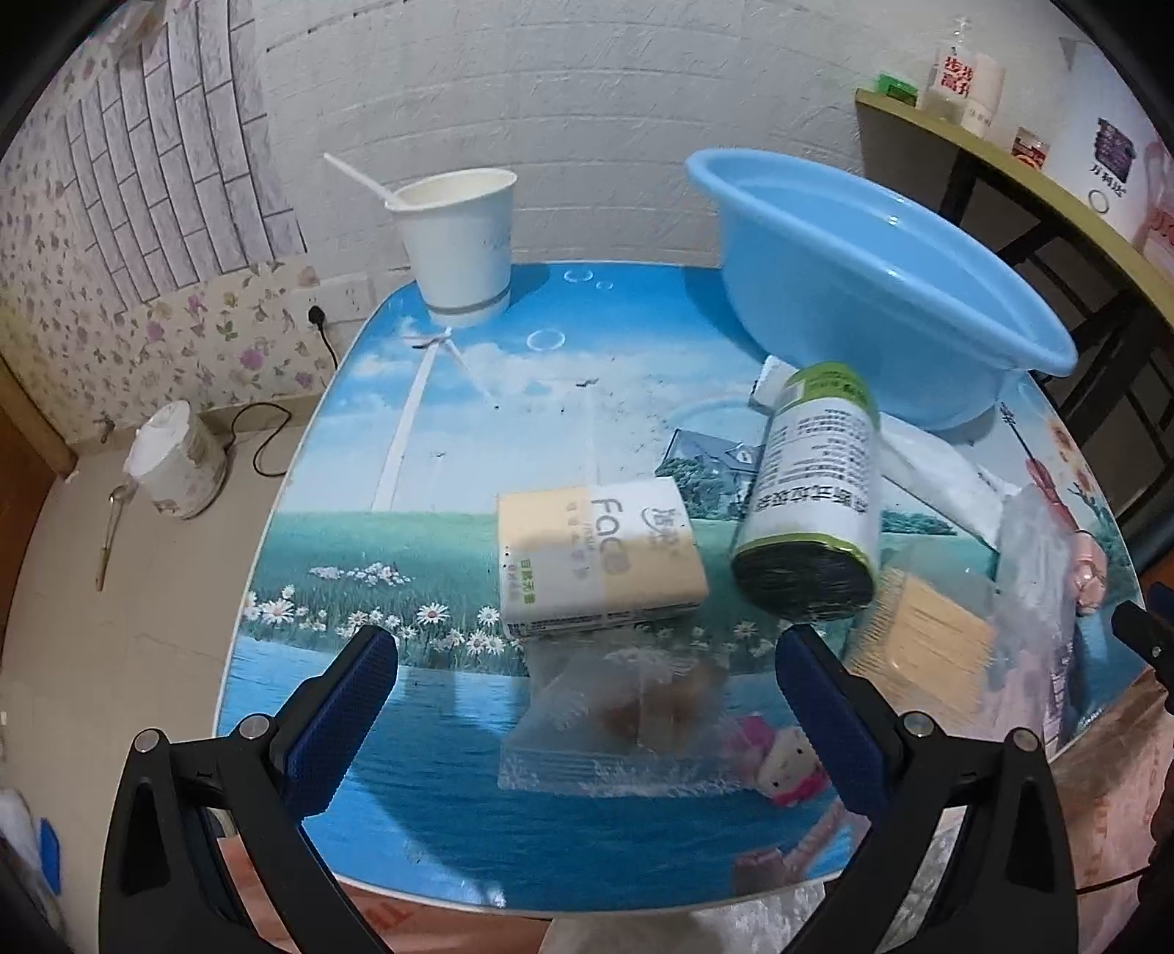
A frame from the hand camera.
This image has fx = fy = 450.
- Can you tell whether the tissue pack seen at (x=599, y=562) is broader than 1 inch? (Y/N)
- Y
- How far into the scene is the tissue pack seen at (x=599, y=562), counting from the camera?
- It's 13.6 centimeters away.
